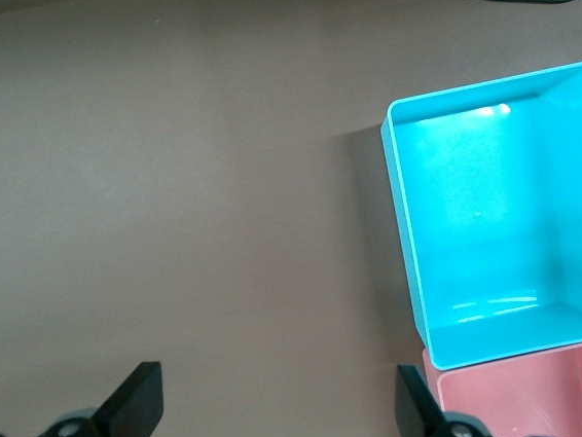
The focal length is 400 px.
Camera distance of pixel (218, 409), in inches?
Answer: 22.9
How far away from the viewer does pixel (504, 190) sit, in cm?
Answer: 54.1
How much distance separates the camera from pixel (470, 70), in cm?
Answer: 53.1
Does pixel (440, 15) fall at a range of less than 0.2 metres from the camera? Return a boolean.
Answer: false
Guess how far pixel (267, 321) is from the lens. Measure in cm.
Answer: 56.9
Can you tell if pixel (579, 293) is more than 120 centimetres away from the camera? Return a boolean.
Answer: false
